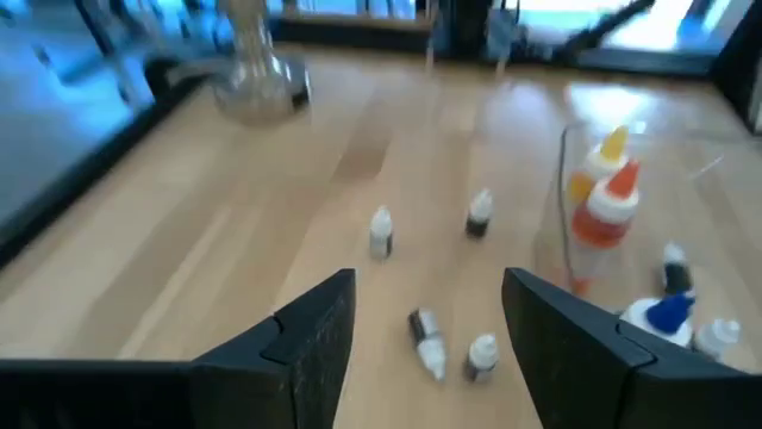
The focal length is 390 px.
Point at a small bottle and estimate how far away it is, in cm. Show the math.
Position in the image: (422, 321)
Endpoints: (417, 308), (442, 380)
Span in the image = sqrt((442 - 417)^2 + (380 - 308)^2) = 76 px
Physical span ≈ 5.1 cm
Distance = focal length * physical span / span in the image = 390 * 5.1 / 76 = 26.2 cm
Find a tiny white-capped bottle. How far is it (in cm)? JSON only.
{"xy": [382, 218], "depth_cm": 31.7}
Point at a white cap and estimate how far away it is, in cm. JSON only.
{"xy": [482, 350], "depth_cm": 24.1}
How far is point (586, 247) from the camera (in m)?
0.27
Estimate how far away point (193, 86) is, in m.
0.55
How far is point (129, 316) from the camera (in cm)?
29.9
